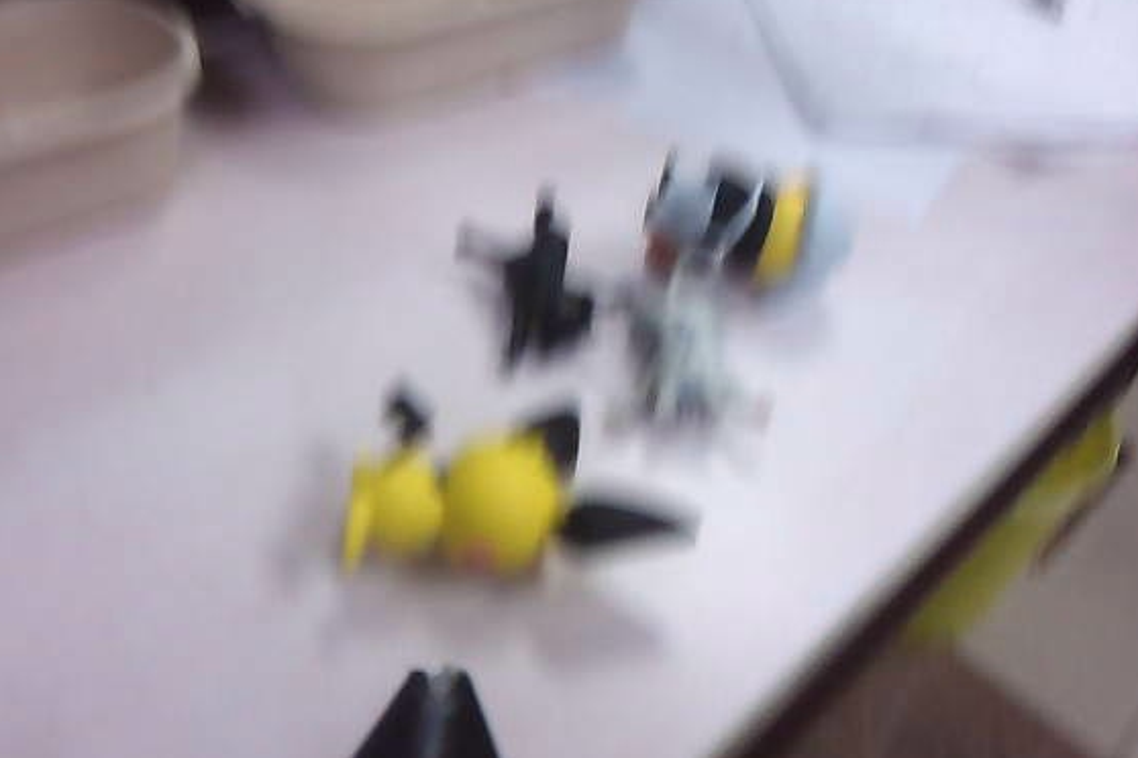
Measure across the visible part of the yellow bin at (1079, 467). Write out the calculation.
True span ~ 30.0 cm
Opposite edges: (921, 642), (1119, 425)
Apparent span = sqrt((1119 - 921)**2 + (642 - 425)**2) = 294 px
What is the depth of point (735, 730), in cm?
19.5
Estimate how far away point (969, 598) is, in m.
0.908
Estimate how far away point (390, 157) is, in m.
0.357
